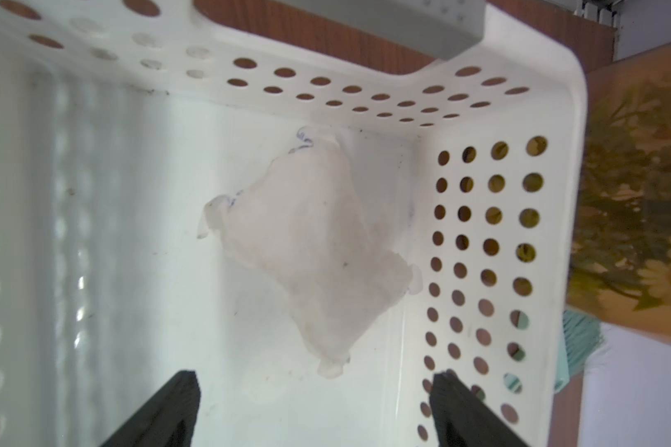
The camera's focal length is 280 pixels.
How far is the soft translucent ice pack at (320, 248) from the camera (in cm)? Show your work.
Actual size ~ 7.7 cm
Endpoints: (260, 178), (379, 316)
Size in the image = sqrt((379 - 260)**2 + (316 - 178)**2) = 182 px
Distance from the camera = focal length * actual size / size in the image = 280 * 7.7 / 182 = 11.8 cm
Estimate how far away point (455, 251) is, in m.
0.164
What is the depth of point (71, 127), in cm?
10.7
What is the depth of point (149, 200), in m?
0.121
